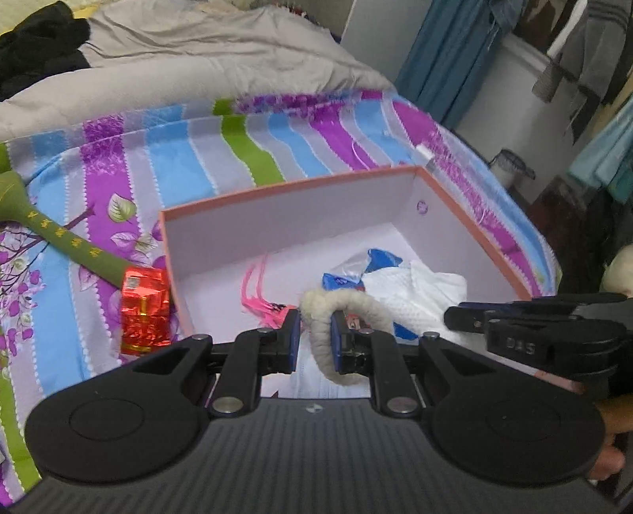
* **point (543, 340) depth from viewpoint:** 103 millimetres.
* **sensor-to-point (185, 482) distance:** 34 millimetres.
* **point (184, 213) vs point (414, 387) nearer:** Point (414, 387).
* **point (69, 276) camera range:** 278 millimetres.
* **depth at point (238, 157):** 464 millimetres.
* **point (429, 60) observed depth:** 1816 millimetres.
